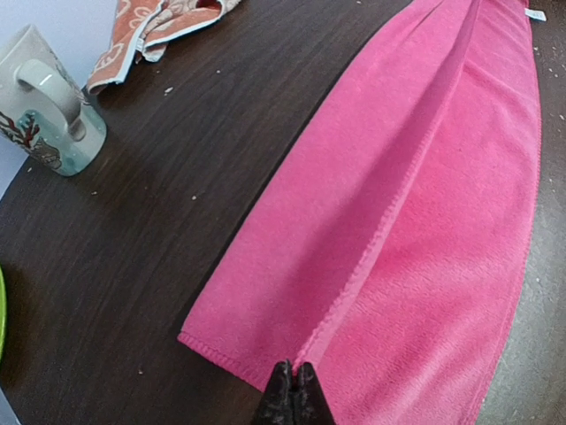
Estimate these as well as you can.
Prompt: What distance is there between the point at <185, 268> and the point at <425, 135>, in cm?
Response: The distance is about 19.6 centimeters.

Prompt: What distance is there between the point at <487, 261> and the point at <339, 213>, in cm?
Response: The distance is about 10.3 centimeters.

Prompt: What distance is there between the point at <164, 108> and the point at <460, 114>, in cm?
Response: The distance is about 26.7 centimeters.

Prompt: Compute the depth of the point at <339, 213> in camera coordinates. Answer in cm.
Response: 18.6 centimeters, roughly.

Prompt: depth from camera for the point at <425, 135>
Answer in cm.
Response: About 19.9 centimeters.

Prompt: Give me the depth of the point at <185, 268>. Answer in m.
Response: Approximately 0.190 meters.

